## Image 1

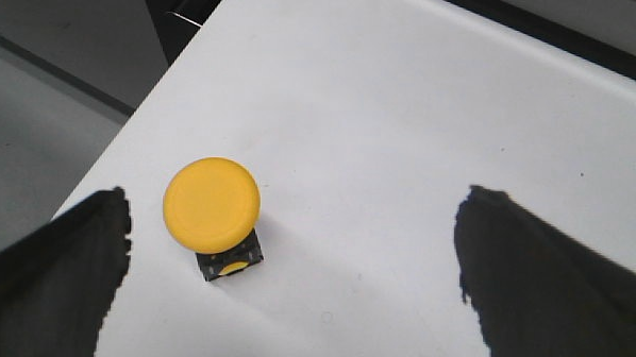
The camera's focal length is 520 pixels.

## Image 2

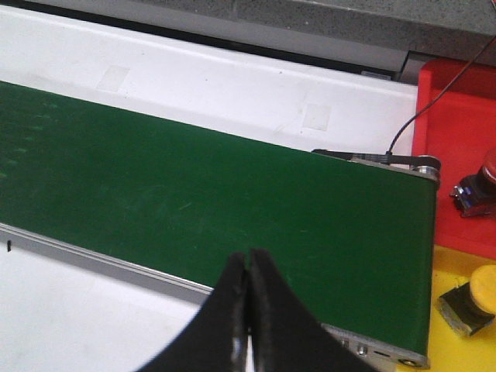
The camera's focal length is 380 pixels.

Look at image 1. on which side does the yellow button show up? left
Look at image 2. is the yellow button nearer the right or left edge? right
